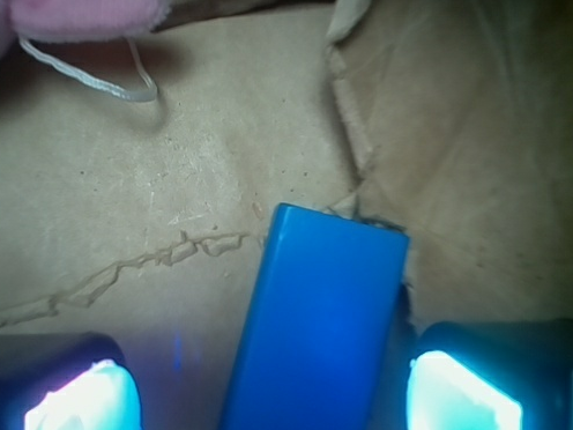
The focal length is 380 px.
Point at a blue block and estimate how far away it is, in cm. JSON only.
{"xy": [310, 353], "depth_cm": 7.8}
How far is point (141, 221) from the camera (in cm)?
8.9
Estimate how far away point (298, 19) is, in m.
0.096
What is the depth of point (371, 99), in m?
0.090
